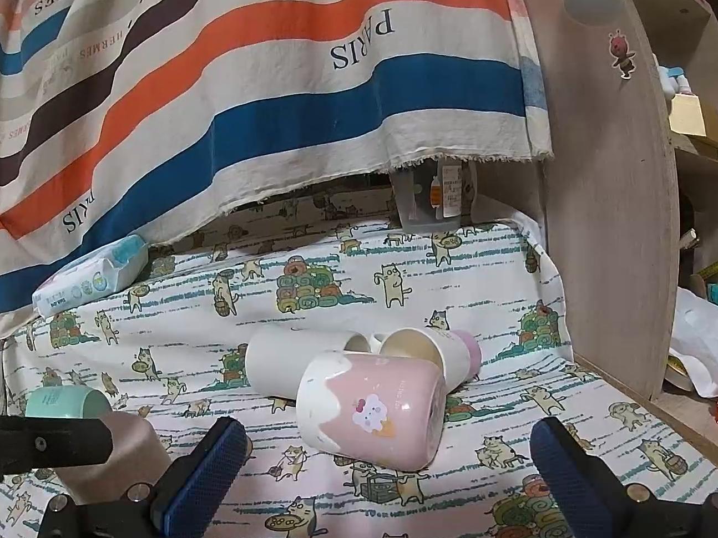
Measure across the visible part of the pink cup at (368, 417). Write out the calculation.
Physical size ≈ 7.6 cm
Opposite edges: (364, 461), (376, 355)
Size in the image = √((376 - 364)² + (461 - 355)²) = 107 px
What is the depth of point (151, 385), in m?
0.38
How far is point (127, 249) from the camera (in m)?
0.38
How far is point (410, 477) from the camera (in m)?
0.24
